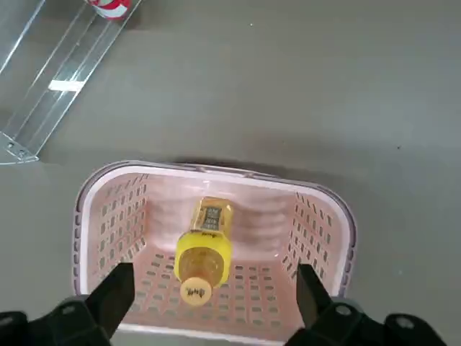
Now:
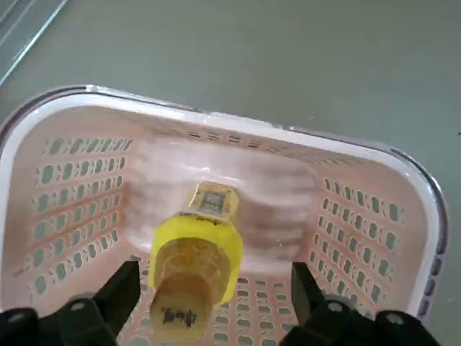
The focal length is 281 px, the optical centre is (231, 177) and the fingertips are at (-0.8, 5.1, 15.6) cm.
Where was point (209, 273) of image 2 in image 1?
[211, 268]
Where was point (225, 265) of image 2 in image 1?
[221, 262]
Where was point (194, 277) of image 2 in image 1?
[203, 271]
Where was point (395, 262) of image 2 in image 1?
[330, 252]
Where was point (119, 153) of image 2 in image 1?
[142, 182]
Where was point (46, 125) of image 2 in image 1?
[105, 185]
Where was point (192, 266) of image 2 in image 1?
[201, 264]
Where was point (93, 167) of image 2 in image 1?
[127, 197]
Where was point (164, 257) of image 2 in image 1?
[184, 259]
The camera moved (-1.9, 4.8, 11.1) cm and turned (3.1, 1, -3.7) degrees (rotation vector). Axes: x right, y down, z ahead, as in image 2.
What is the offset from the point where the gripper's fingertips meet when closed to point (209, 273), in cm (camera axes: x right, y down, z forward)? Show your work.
Match in image 1: (211, 268)
Lens distortion: small
With the camera's turn undone = (211, 268) rotated by (-3.1, -1, 3.7) degrees = (199, 284)
Shift in y = 284 − 273 = 11 px
Pixels from centre = 284 − 177 = 107 px
Depth = (focal length × move down − pixels from centre × move ahead) / shift = (281 × 4.8 − 107 × 11.1) / 11 = (1348.8 − 1187.7) / 11 = 161.1 / 11 = 14.6 cm
Right of the camera = (x − centre x) × depth / focal length = (209 − 231) × 14.6 / 281 = -1.1 cm
Down from the camera = (y − centre y) × depth / focal length = (273 − 177) × 14.6 / 281 = 5.0 cm
From the fingertips = (right, down, depth) − fingertips = (-1.1, 5.0, 14.6) − (-0.8, 5.1, 15.6) = (-0.3, -0.1, -1.0) cm
Between the fingers? yes
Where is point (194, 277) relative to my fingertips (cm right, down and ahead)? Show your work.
Match in image 1: (203, 271)
Lens distortion: small
With the camera's turn undone = (203, 271) rotated by (-3.1, -1, 3.7) degrees = (191, 286)
Shift in y = 286 − 277 = 9 px, too small to triangulate
Depth by eye ≈ 14.6 cm
Right of the camera = (x − centre x) × depth / focal length = (194 − 231) × 14.6 / 281 = -1.9 cm
Down from the camera = (y − centre y) × depth / focal length = (277 − 177) × 14.6 / 281 = 5.2 cm
From the fingertips = (right, down, depth) − fingertips = (-1.9, 5.2, 14.6) − (-0.8, 5.1, 15.6) = (-1.1, 0.1, -1.0) cm
Between the fingers? yes
